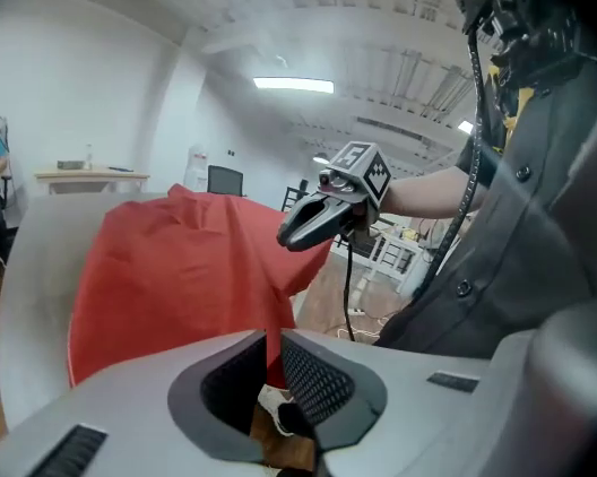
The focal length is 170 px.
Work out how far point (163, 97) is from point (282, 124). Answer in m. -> 3.7 meters
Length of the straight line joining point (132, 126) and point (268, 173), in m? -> 3.9 meters
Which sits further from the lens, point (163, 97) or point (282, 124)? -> Point (282, 124)
